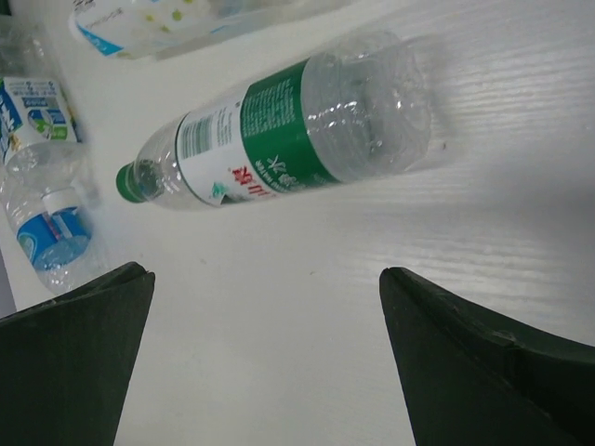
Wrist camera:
[INFO] the surface at x=82, y=422 camera distance: 3.7 in
[INFO] estimated depth of the surface at x=594, y=355: 2.8 in
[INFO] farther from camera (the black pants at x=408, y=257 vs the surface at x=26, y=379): can't see any black pants
[INFO] green-label bottle position in the image: x=290, y=135
